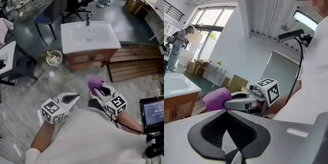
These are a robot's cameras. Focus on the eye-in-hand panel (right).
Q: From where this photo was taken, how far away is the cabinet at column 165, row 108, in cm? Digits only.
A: 27.8
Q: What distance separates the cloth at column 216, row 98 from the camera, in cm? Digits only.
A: 19.1
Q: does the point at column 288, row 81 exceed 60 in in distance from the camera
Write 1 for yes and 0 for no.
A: 1
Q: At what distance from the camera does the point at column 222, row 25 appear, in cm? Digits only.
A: 302.9
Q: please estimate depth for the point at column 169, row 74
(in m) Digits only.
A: 0.474
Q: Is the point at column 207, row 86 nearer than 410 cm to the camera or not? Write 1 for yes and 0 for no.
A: 1
